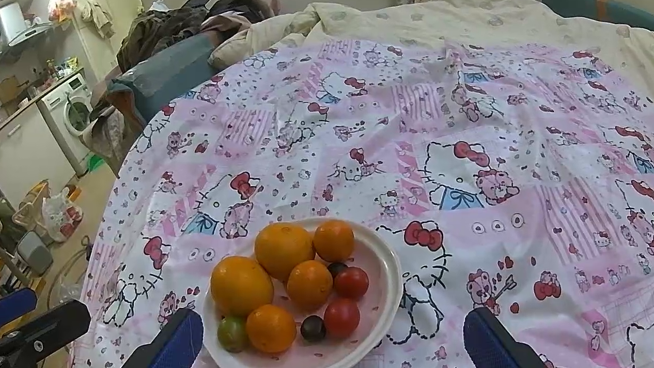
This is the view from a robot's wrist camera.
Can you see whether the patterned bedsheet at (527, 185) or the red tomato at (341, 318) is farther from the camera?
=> The patterned bedsheet
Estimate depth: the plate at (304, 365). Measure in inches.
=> ~9.8 inches
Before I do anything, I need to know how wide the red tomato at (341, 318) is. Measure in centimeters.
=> ~3.0 centimeters
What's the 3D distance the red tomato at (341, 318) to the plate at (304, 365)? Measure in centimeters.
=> ~5.2 centimeters
